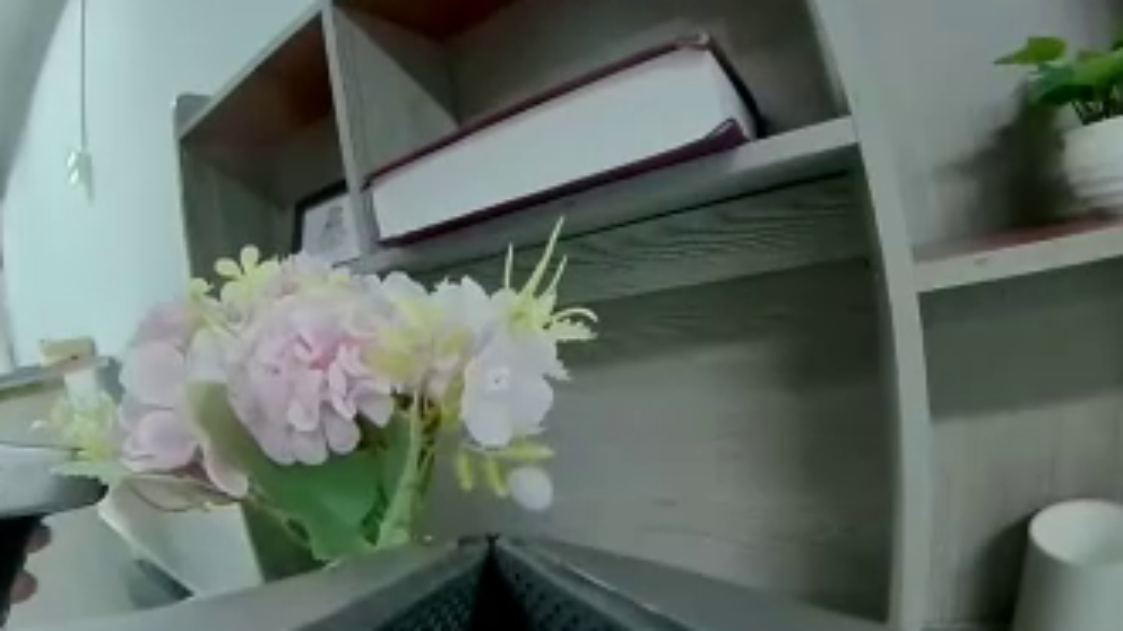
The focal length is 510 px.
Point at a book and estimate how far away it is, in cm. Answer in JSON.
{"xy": [659, 106], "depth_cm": 20.8}
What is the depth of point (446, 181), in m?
0.279
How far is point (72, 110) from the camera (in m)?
1.276
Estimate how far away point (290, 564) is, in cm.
56.1
